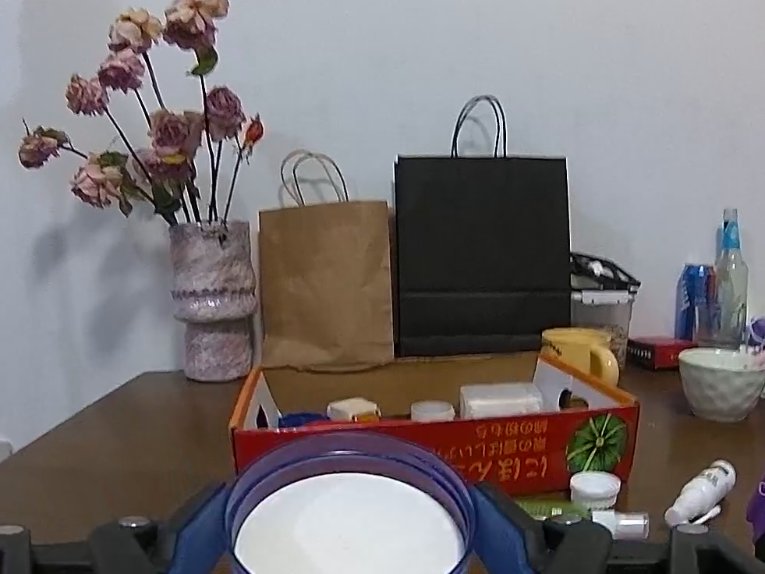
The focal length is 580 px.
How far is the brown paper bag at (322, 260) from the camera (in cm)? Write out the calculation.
Physical size ≈ 20.3 cm
Endpoints: (260, 262), (389, 258)
Size in pixels = sqrt((389 - 260)^2 + (262 - 258)^2) = 129 px
Depth = focal length * physical size / size in pixels = 580 * 20.3 / 129 = 91.3 cm
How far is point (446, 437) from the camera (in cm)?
42.0
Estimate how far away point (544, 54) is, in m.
0.836
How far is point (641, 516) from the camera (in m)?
0.341
